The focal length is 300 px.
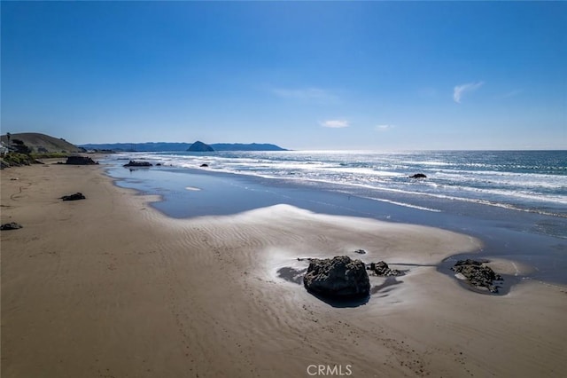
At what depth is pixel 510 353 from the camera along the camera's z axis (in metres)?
5.24

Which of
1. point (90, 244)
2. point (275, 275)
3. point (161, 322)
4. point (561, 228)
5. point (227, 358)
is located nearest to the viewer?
point (227, 358)

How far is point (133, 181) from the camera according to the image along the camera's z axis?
3250 cm

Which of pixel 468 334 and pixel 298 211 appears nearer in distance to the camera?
pixel 468 334

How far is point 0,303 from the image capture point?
6512 mm

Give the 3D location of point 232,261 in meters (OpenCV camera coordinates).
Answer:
(-1.61, 2.28, 9.45)

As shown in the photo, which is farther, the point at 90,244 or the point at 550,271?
the point at 90,244

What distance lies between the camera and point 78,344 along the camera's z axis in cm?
523

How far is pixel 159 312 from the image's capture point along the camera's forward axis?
6328mm

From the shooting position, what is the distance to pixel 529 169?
4816cm

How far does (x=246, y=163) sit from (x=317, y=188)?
158 ft

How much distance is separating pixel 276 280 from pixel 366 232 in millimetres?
6128

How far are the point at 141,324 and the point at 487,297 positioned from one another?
784cm

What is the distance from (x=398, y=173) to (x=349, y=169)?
1008 centimetres

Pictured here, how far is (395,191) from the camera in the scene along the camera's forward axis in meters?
26.1

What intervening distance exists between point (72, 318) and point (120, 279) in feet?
5.87

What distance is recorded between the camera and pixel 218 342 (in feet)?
17.7

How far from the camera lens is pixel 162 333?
221 inches

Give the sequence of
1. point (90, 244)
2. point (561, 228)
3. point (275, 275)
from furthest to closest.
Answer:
1. point (561, 228)
2. point (90, 244)
3. point (275, 275)

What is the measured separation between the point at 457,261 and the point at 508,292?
215 centimetres

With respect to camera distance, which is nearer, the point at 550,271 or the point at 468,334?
the point at 468,334

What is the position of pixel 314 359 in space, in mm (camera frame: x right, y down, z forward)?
(511, 2851, 5008)

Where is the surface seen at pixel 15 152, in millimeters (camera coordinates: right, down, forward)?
(-48234, -6617, 53906)
